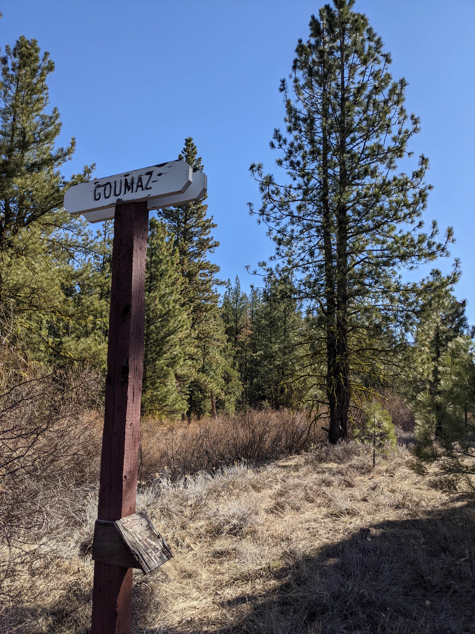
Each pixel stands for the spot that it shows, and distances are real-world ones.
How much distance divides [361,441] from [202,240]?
18.6 metres

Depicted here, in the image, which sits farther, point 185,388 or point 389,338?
point 185,388

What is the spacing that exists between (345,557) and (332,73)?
919 cm

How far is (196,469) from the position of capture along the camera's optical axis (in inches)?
300

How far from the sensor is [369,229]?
8.17m

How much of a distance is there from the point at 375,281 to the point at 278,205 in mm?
2635

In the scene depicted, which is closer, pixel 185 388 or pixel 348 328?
pixel 348 328

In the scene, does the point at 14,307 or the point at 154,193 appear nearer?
the point at 154,193

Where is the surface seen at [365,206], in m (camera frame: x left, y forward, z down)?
(-2.60, 8.30, -2.24)

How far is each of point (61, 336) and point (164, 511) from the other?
32.5 ft

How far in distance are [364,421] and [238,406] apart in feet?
72.2

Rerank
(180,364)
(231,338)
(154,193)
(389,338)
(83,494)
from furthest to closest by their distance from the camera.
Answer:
(231,338)
(180,364)
(389,338)
(83,494)
(154,193)

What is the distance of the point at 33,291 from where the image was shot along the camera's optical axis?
33.1ft

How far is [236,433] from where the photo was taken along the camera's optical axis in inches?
350

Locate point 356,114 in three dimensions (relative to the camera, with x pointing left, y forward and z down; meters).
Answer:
(-2.53, 8.68, -4.30)

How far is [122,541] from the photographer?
2.29m

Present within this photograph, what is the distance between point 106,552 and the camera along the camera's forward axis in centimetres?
232

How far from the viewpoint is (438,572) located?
11.4 ft

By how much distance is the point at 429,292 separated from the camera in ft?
25.6

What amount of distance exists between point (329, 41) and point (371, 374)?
7423 millimetres

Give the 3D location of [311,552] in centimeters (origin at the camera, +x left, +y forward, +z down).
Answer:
(-71, 395, 227)

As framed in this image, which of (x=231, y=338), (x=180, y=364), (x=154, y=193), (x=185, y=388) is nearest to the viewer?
(x=154, y=193)

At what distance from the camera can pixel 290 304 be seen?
30.3 ft
